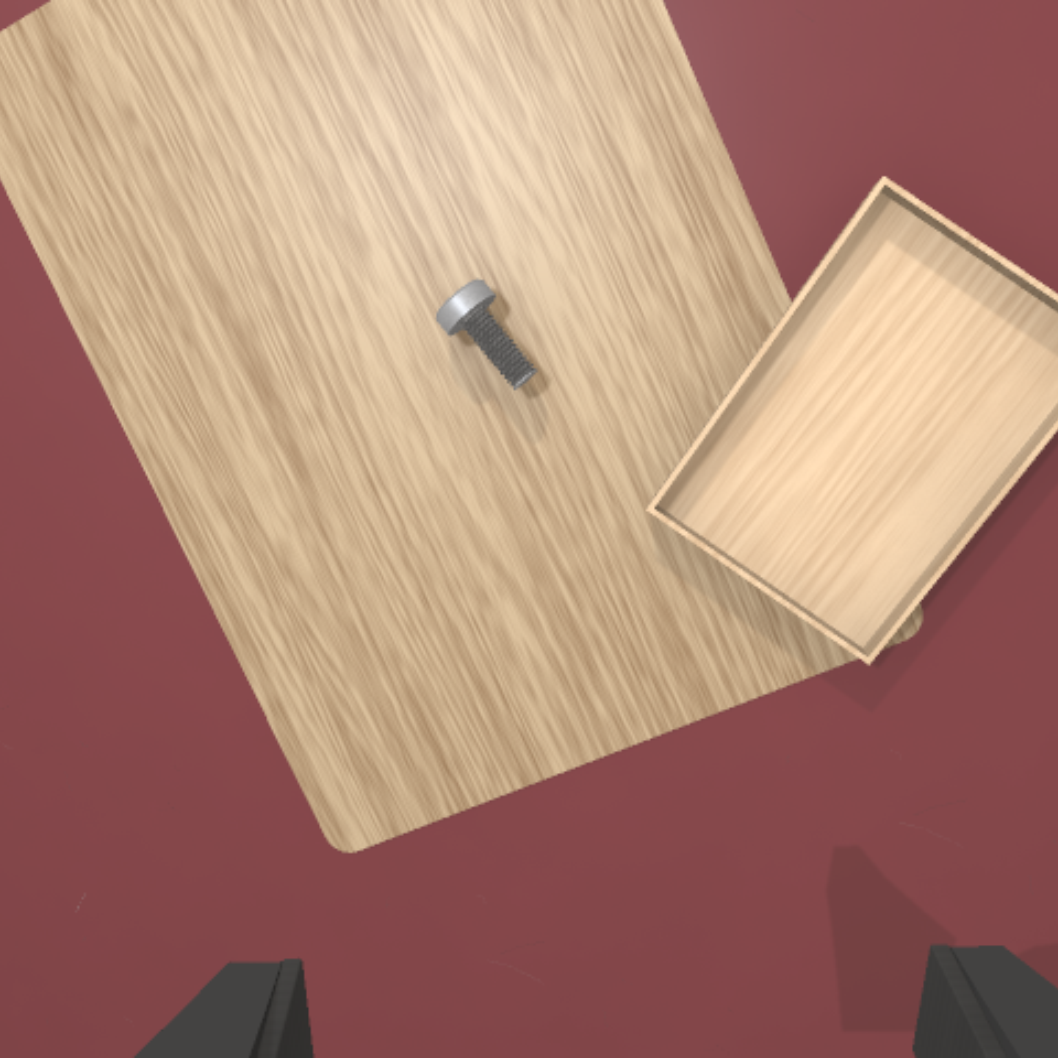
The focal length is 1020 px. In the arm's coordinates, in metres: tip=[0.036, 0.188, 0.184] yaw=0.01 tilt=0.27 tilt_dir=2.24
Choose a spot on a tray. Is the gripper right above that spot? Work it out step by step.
Tray: pixel (882, 419)
Spot straight below the gripper: (673, 556)
Error right in the image ≈ 0.074 m
Error up in the image ≈ 0.053 m
Image right, in the arm's axes = (cos(yaw), sin(yaw)) = (cos(0.01), sin(0.01)) = (1.000, 0.010)
Image up, in the arm's axes = (-sin(yaw), cos(yaw)) = (-0.010, 1.000)
Move = error right × image right + error up × image up = 0.074 × (1.000, 0.010) + 0.053 × (-0.010, 1.000) = (0.073, 0.054) m
Target = tip + move = (0.036, 0.188) + (0.073, 0.054) = (0.109, 0.242) m
Length of the move = √(0.073² + 0.054²) = 0.091 m
Lined up (within 0.02 m)? 0.091 ≥ 0.02, so no
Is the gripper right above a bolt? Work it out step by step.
Bolt: pixel (486, 331)
Spot straight below the gripper: (673, 556)
Error right in the image ≈ -0.069 m
Error up in the image ≈ 0.085 m
Image right, in the arm's axes = (cos(yaw), sin(yaw)) = (cos(0.01), sin(0.01)) = (1.000, 0.010)
Image up, in the arm's axes = (-sin(yaw), cos(yaw)) = (-0.010, 1.000)
Move = error right × image right + error up × image up = -0.069 × (1.000, 0.010) + 0.085 × (-0.010, 1.000) = (-0.070, 0.084) m
Target = tip + move = (0.036, 0.188) + (-0.070, 0.084) = (-0.034, 0.272) m
Length of the move = √((-0.070)² + 0.084²) = 0.109 m
Lined up (within 0.02 m)? 0.109 ≥ 0.02, so no
